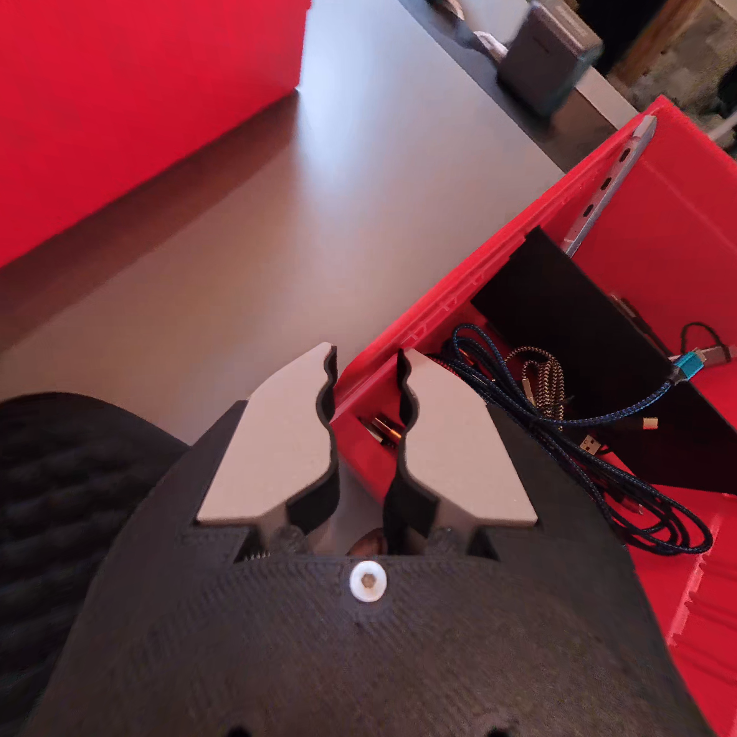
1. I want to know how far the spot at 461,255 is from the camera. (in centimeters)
25.7
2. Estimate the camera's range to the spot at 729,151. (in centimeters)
130.4
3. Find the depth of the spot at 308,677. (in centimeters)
4.1
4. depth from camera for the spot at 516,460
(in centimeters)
7.6
